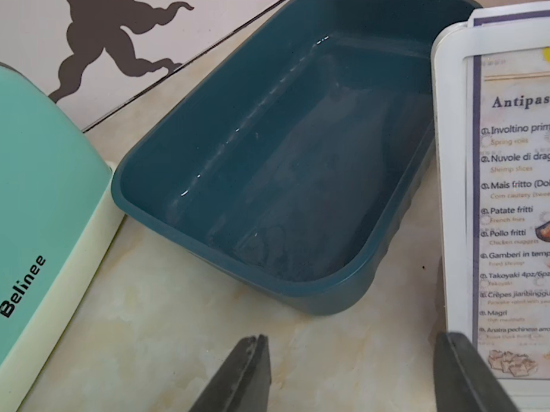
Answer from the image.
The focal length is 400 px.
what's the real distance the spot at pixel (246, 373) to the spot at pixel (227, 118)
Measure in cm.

~38.8 cm

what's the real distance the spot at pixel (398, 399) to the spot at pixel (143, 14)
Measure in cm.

~54.4 cm

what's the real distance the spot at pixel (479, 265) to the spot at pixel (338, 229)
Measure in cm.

~17.3 cm

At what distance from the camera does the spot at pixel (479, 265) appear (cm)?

~18.4 cm

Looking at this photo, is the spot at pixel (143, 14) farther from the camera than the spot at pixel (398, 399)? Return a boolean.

True

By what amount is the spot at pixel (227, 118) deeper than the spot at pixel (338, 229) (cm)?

~9.8 cm

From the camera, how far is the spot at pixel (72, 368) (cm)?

~36.1 cm

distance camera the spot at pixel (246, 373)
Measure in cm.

~8.5 cm

